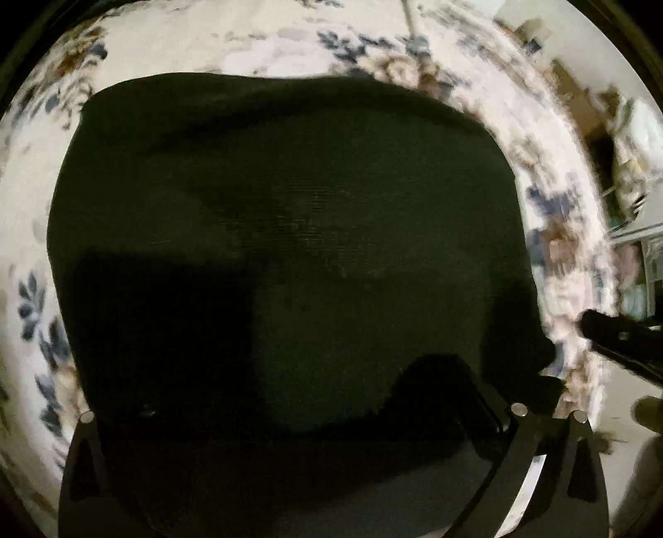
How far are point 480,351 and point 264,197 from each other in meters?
0.137

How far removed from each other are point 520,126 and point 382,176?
27.4 centimetres

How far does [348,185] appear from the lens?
0.108 m

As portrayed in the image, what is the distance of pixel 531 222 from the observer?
0.177 m

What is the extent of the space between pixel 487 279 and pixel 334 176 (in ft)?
0.332

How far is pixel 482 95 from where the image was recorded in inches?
7.77

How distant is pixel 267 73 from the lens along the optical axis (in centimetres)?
13.5

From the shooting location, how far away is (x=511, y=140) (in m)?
0.194

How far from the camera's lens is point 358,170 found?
11.0 centimetres

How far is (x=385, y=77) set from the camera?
16.3cm

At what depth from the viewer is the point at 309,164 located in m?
0.104

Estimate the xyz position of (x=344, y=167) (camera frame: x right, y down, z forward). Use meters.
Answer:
(0.005, -0.052, 0.108)

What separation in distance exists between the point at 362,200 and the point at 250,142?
0.059 m

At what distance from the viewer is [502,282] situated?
128 mm

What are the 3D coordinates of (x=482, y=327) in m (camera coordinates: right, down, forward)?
(0.084, 0.026, 0.122)

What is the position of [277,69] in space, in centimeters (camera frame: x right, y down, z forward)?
(-4.2, -15.8, 13.7)
